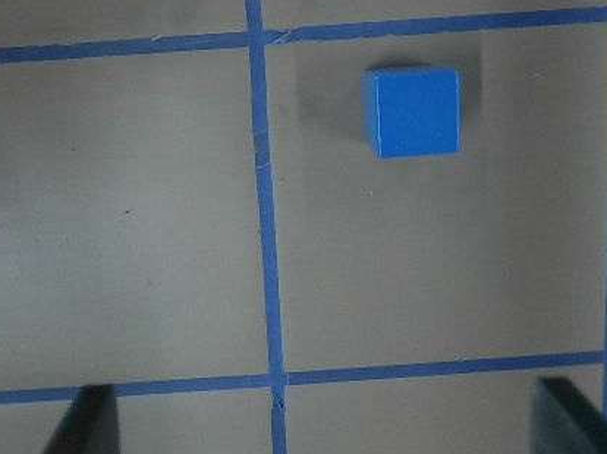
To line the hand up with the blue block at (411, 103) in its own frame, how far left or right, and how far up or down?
7.0 centimetres right, 5.9 centimetres up
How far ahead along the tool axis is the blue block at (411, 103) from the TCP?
approximately 24.5 centimetres
